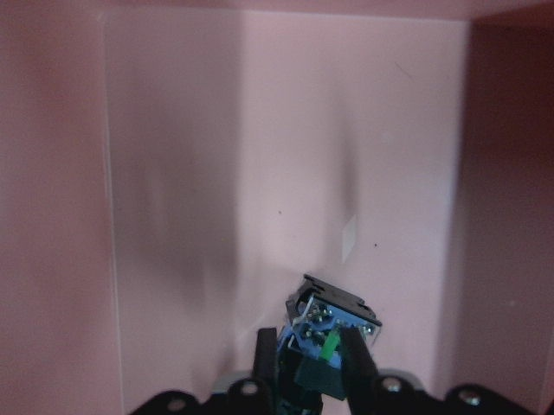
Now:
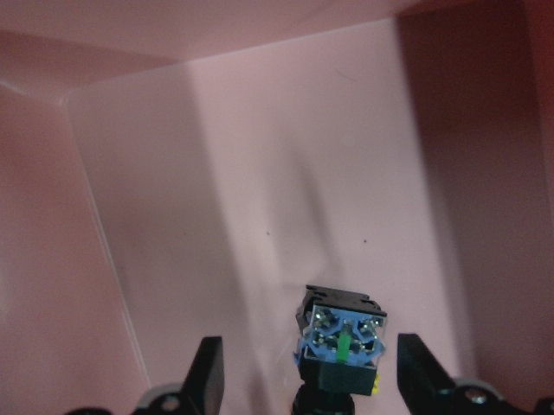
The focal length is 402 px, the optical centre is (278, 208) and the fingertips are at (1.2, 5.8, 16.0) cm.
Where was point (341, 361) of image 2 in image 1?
[323, 359]
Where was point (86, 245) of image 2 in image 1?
[90, 176]
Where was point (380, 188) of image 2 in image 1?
[406, 195]
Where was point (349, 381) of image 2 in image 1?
[325, 381]
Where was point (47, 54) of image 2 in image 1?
out of view
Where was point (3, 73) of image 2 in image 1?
out of view
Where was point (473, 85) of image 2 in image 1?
[528, 115]
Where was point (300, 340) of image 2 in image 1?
[286, 328]
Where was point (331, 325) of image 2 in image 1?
[323, 321]
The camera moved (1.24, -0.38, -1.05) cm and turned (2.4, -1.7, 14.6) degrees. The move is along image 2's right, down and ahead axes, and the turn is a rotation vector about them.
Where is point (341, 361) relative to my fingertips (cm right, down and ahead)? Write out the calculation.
Match in image 1: (323, 359)
Lens distortion: small
With the camera's turn undone = (323, 359) rotated by (-2.4, 1.7, -14.6) degrees = (375, 361)
Shift in x = 375 - 341 = 34 px
Pixels from centre = 375 - 278 = 97 px
Depth = (focal length · move right - pixels from centre · move ahead) / shift = (402 · 1.24 - 97 · (-1.05)) / 34 = (498.48 - (-101.85)) / 34 = 600.33 / 34 = 17.7 cm
Right of the camera = (x - centre x) · depth / focal length = (341 - 278) · 17.7 / 402 = 2.8 cm
Down from the camera = (y - centre y) · depth / focal length = (361 - 208) · 17.7 / 402 = 6.7 cm
Offset = (right, down, depth) - fingertips = (2.8, 6.7, 17.7) - (1.2, 5.8, 16.0) = (1.6, 0.9, 1.7) cm
Is that point where the fingertips would close? maybe
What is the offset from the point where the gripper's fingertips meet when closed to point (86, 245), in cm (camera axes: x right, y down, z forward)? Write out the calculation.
Match in image 1: (90, 176)
Lens distortion: small
With the camera's turn undone = (90, 176) rotated by (-2.4, 1.7, -14.6) degrees = (104, 239)
Shift in x = 104 - 86 = 18 px
Pixels from centre = 104 - 278 = -174 px
Depth = (focal length · move right - pixels from centre · move ahead) / shift = (402 · 1.24 - (-174) · (-1.05)) / 18 = (498.48 - 182.7) / 18 = 315.78 / 18 = 17.5 cm
Right of the camera = (x - centre x) · depth / focal length = (86 - 278) · 17.5 / 402 = -8.4 cm
Down from the camera = (y - centre y) · depth / focal length = (245 - 208) · 17.5 / 402 = 1.6 cm
Offset = (right, down, depth) - fingertips = (-8.4, 1.6, 17.5) - (1.2, 5.8, 16.0) = (-9.6, -4.2, 1.5) cm
Is that point where the fingertips would close? no
